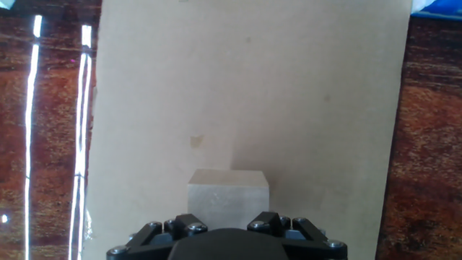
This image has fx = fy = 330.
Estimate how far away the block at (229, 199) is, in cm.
18.7
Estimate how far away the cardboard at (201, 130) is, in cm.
32.0
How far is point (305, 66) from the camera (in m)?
0.309
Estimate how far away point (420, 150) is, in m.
0.315
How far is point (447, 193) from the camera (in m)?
0.317
